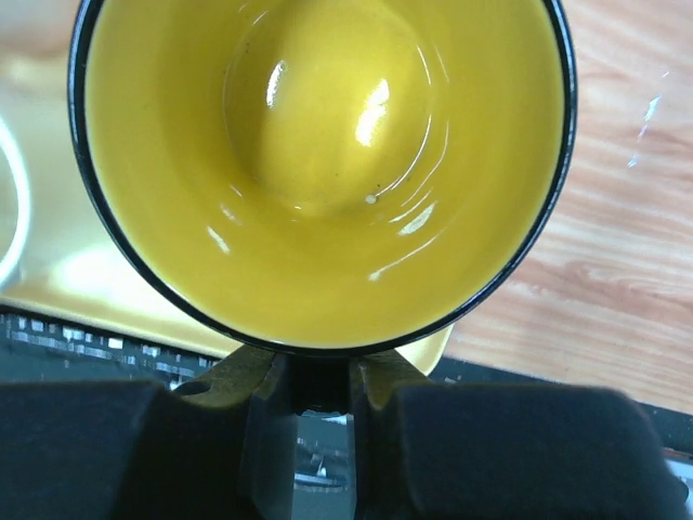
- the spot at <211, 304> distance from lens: 8.6 cm
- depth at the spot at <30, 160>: 20.3 cm
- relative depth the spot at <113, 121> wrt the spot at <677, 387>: -21.1 cm
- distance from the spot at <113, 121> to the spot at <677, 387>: 36.7 cm
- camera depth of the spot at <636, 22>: 23.1 cm
